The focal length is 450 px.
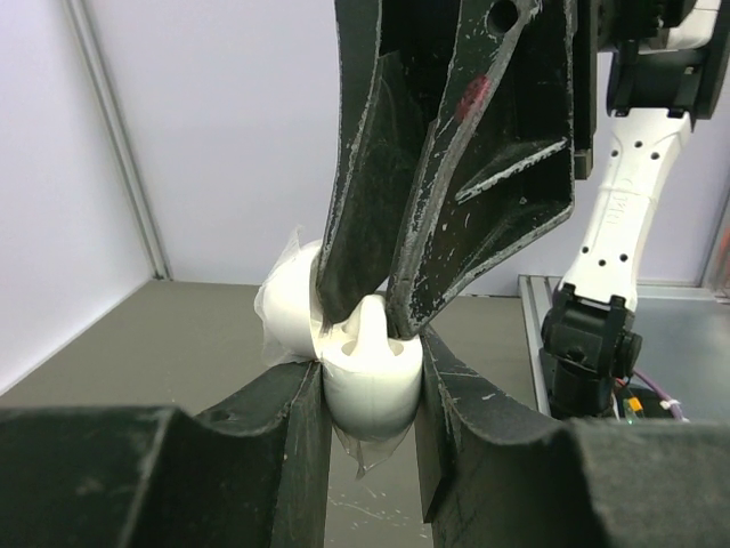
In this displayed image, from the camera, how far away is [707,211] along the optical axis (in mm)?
680

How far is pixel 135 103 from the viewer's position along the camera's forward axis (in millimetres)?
786

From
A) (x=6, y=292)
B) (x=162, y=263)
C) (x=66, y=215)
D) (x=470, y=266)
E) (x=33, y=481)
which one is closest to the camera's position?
(x=33, y=481)

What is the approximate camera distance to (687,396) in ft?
1.704

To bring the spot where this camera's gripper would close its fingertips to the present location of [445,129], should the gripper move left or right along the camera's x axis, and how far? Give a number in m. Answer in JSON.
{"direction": "right", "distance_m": 0.018}

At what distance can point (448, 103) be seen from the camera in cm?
11.3

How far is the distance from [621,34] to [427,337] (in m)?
0.200

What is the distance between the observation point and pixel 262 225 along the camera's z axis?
0.849m

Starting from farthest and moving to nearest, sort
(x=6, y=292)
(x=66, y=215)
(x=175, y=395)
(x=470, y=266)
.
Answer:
1. (x=66, y=215)
2. (x=6, y=292)
3. (x=175, y=395)
4. (x=470, y=266)

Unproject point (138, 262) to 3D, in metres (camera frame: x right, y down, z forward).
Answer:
(-0.470, -0.026, 0.895)

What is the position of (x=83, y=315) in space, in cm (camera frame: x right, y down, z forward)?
(-50.0, 7.1, 76.8)

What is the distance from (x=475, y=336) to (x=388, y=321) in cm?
57.2

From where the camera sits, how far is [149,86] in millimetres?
765

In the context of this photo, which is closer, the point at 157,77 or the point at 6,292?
the point at 6,292

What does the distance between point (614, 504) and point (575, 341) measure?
451 mm

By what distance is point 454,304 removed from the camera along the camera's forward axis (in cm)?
73.5

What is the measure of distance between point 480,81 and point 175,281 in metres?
0.869

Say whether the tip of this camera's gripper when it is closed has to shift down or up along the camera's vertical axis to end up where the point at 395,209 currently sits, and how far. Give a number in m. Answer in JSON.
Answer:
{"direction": "up", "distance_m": 0.039}

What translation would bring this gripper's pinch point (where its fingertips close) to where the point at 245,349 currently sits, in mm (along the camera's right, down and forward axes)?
(-187, 93, 512)

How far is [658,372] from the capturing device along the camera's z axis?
558 mm

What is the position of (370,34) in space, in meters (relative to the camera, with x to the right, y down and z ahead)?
(0.000, -0.069, 0.127)

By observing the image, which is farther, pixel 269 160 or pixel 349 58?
pixel 269 160

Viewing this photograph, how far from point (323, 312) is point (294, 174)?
0.705 metres

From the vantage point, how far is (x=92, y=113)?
767 mm

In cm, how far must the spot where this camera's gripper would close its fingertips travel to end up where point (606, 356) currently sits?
35.7

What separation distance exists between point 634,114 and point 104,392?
0.715m

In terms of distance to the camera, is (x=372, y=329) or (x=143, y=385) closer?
(x=372, y=329)
